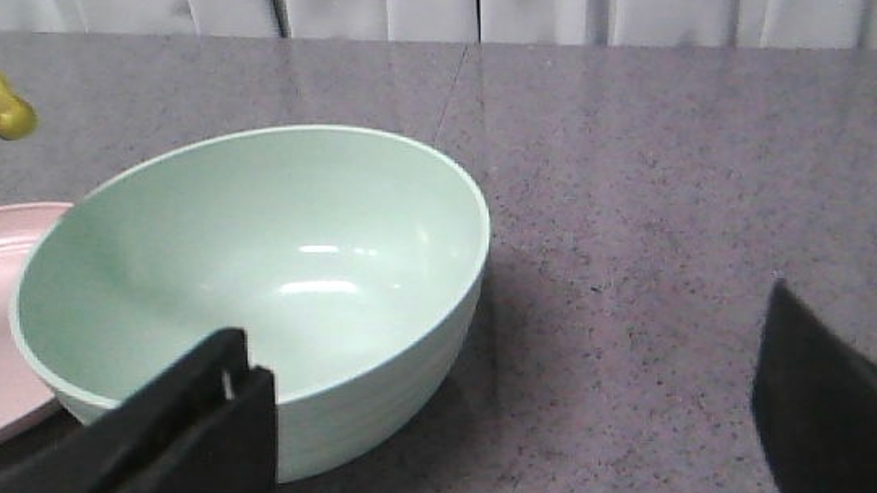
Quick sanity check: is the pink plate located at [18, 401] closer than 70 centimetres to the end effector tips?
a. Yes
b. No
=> a. Yes
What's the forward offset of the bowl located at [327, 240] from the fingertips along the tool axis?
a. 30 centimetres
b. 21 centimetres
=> a. 30 centimetres
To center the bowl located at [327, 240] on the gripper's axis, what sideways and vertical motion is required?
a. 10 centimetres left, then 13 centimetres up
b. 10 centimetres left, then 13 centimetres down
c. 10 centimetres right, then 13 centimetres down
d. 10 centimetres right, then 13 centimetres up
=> b. 10 centimetres left, then 13 centimetres down
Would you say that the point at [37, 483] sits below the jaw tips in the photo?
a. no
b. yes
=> b. yes
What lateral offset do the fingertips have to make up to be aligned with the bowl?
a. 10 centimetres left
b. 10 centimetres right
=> a. 10 centimetres left
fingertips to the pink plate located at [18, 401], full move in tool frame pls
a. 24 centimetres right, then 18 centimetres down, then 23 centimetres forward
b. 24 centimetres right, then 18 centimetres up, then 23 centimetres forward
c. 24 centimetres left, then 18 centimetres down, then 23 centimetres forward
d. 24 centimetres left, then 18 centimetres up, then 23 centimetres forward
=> c. 24 centimetres left, then 18 centimetres down, then 23 centimetres forward
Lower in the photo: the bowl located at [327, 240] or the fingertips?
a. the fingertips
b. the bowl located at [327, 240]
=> a. the fingertips
